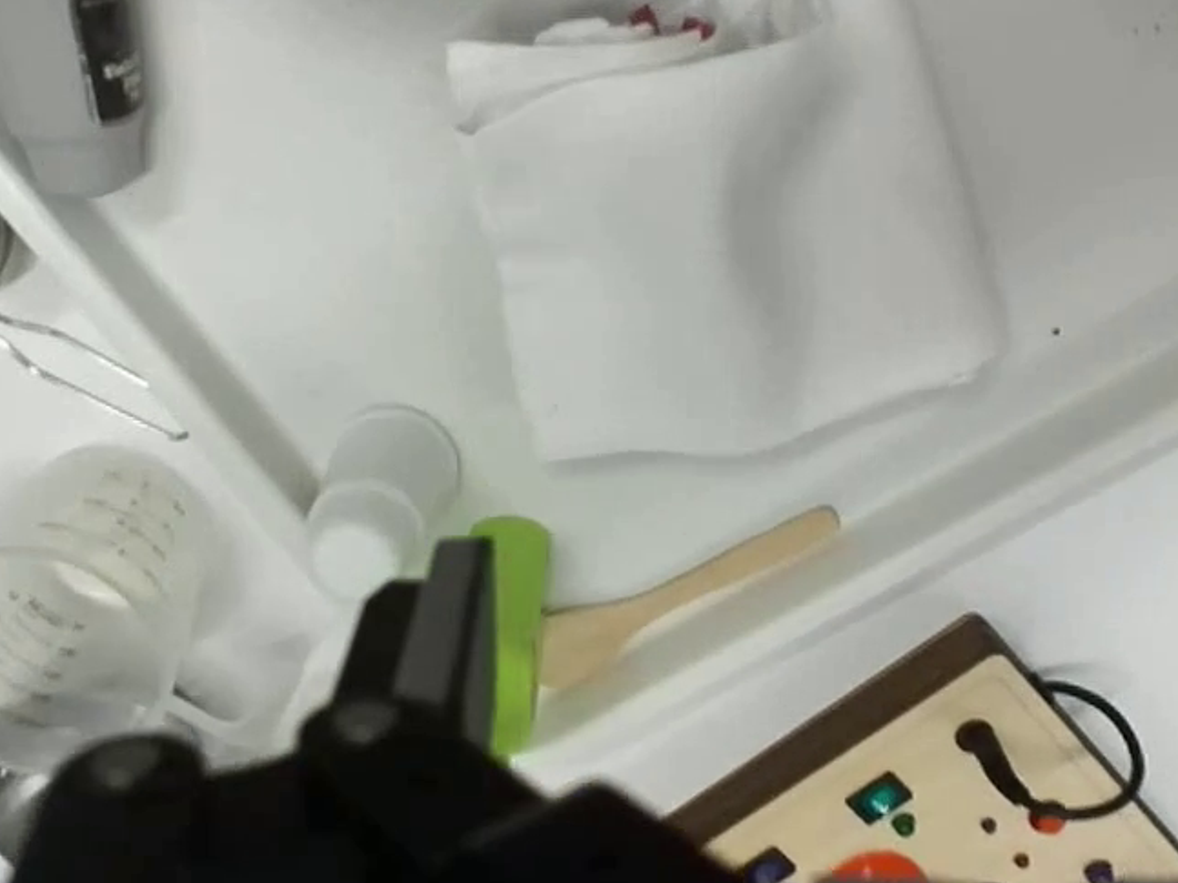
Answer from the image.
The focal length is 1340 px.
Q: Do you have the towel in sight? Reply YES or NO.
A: YES
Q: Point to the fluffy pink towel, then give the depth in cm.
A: The camera can't see the fluffy pink towel from here.
